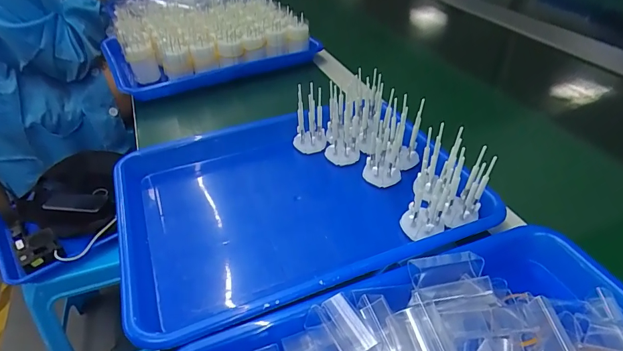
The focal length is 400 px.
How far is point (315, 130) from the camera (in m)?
0.45
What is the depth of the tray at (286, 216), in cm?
39.2
